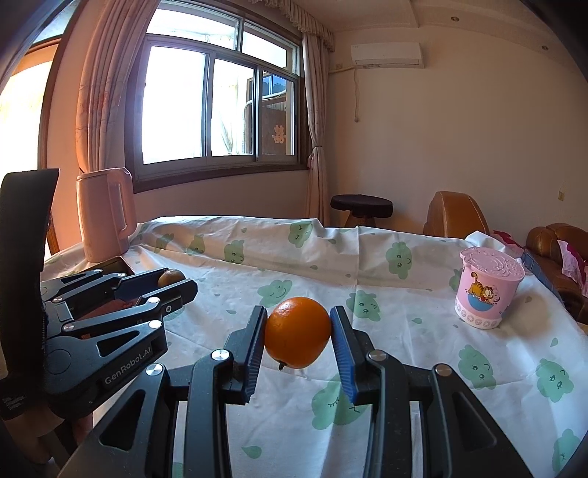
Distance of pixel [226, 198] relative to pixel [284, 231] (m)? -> Roughly 1.30 m in a straight line.
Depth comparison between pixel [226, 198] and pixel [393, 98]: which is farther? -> pixel [393, 98]
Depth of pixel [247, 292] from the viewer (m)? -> It's 0.31 m away.
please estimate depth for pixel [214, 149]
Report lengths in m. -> Estimated at 1.46 m.
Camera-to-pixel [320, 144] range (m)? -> Roughly 2.16 m from the viewpoint.
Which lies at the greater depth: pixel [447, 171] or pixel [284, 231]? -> Pixel [447, 171] is the farther one.
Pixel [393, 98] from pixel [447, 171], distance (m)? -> It's about 0.93 m.
